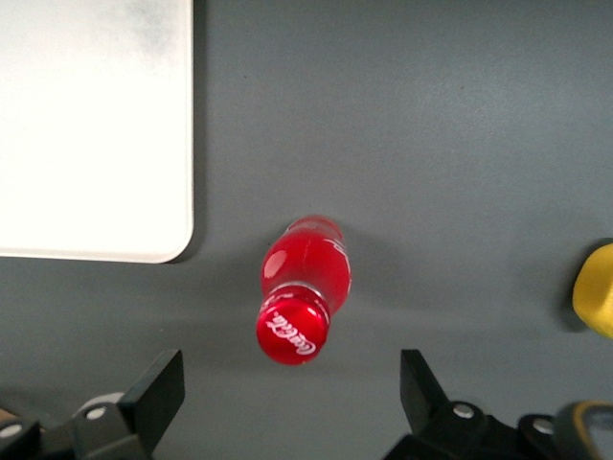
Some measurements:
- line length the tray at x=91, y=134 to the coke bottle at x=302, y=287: 267 mm.
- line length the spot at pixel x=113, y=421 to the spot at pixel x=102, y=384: 299 mm.
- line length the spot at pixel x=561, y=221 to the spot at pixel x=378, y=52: 209 mm.
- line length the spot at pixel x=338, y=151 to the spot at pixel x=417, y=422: 231 mm.
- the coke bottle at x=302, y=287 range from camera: 147 mm.
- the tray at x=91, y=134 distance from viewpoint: 311 mm.
